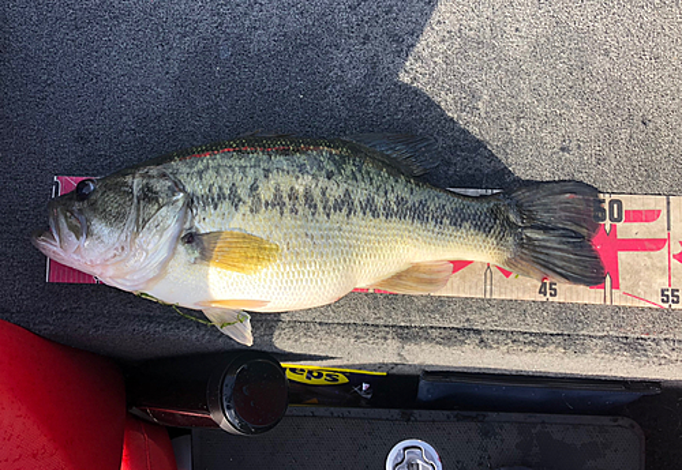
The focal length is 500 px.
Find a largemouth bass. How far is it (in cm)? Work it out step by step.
Pixel: (307, 225)
Edge pixels: (33, 237), (594, 225)
Size in the image = √((594 - 33)² + (237 - 225)²) = 561 px
Real size ≈ 48.5 cm
Distance = focal length · real size / size in the image = 500 · 48.5 / 561 = 43.2 cm
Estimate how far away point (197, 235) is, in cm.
41.7
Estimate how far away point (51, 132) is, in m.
0.540
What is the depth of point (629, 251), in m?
0.515
